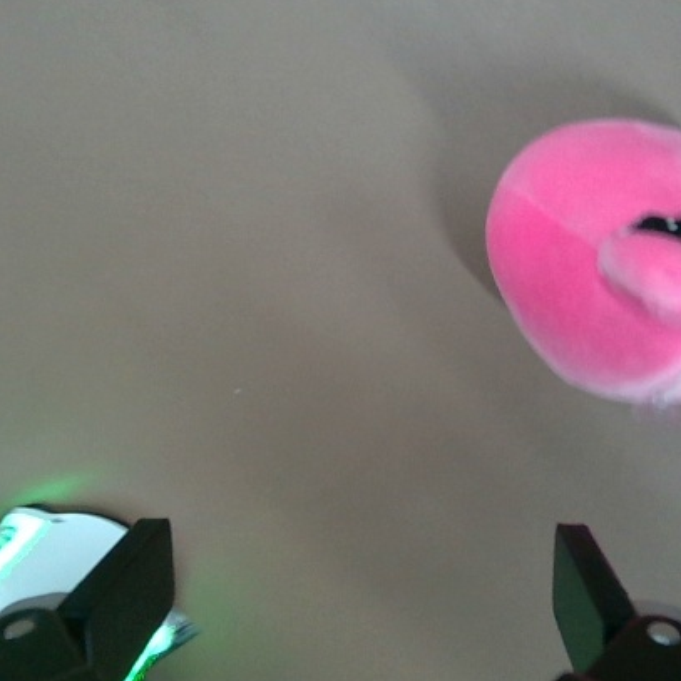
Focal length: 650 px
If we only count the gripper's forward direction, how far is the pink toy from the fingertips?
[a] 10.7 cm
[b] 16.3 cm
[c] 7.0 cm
a
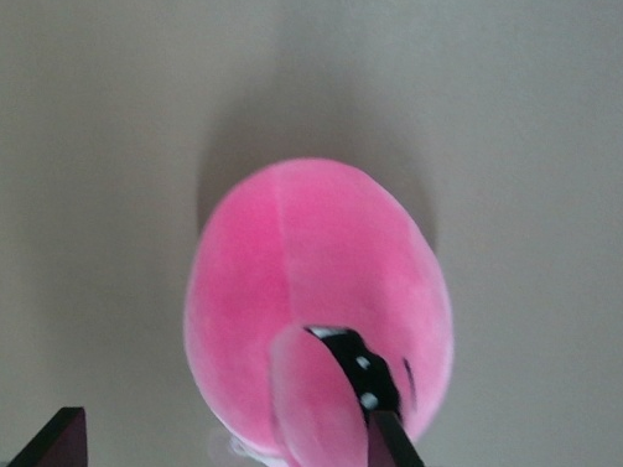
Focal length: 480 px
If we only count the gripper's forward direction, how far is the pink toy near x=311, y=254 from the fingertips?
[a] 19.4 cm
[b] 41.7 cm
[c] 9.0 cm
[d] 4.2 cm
d
